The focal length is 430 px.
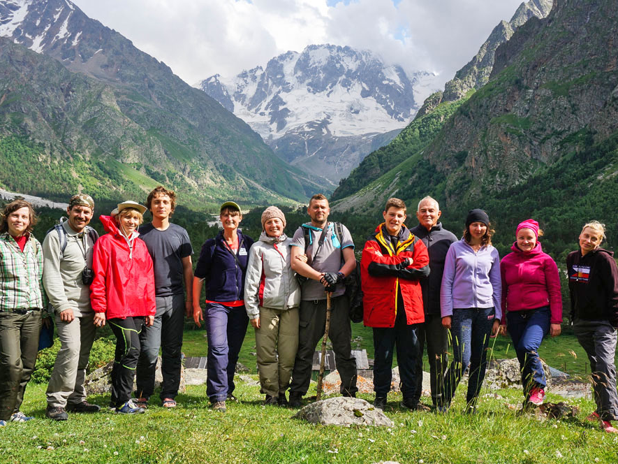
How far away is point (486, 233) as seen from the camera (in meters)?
7.44

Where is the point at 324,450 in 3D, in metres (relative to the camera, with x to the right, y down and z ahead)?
(0.18, 2.59, 5.09)

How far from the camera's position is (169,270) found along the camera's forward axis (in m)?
7.86

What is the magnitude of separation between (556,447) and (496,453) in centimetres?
111

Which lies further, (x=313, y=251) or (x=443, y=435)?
(x=313, y=251)

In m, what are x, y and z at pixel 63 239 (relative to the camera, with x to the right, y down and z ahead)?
(-4.06, 0.13, 7.10)

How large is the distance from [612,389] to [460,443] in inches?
130

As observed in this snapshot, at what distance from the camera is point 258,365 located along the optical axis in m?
8.15

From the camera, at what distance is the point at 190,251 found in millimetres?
8334

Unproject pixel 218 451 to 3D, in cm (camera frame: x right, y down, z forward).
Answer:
(-106, 256, 500)

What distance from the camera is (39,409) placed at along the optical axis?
26.3ft

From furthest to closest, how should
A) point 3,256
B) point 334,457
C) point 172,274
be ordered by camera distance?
point 172,274 → point 3,256 → point 334,457

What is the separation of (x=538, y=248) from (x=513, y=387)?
7580mm

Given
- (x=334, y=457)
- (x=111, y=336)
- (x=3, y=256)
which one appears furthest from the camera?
(x=111, y=336)

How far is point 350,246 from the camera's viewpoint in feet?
27.0

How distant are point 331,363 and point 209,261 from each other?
133 feet

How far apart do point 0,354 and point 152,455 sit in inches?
136

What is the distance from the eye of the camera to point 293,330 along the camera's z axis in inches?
311

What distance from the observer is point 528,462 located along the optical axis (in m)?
4.93

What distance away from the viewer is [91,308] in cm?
725

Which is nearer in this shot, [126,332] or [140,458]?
[140,458]

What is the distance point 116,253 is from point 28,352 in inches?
77.9

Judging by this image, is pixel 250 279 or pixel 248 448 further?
pixel 250 279
